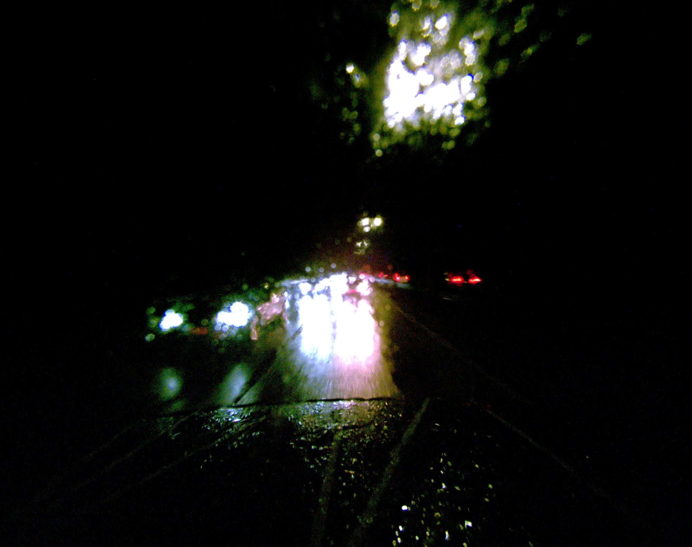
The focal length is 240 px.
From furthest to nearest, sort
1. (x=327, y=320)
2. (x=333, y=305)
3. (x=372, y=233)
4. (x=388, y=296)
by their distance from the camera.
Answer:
(x=372, y=233) > (x=388, y=296) > (x=333, y=305) > (x=327, y=320)

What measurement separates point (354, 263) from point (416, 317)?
797 cm

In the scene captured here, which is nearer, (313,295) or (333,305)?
(333,305)

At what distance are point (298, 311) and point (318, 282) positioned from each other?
8.91 metres

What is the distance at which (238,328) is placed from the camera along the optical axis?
5307 millimetres

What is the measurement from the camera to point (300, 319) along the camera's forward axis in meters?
9.41

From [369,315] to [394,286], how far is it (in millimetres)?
10100

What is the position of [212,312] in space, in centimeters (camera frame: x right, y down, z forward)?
(-307, 83, 551)

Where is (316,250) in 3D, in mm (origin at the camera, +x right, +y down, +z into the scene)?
(-7856, -6311, 61071)

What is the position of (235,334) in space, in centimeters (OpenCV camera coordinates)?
(-236, 123, 515)

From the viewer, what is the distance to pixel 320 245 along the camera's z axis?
64.1 metres

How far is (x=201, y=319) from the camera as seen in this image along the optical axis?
535 cm

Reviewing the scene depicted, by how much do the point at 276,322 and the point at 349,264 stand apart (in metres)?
8.43

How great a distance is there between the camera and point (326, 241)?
63.8m

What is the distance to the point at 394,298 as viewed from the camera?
14.3 metres

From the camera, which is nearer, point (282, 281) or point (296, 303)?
point (296, 303)

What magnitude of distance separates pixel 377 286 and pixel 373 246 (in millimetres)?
16159

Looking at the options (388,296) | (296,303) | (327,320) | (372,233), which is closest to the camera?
(327,320)

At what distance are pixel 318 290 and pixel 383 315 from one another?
11434 millimetres

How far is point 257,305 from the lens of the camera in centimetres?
640

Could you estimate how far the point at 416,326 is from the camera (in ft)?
24.2

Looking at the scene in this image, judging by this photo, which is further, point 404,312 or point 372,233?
point 372,233

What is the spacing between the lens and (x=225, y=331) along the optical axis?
206 inches
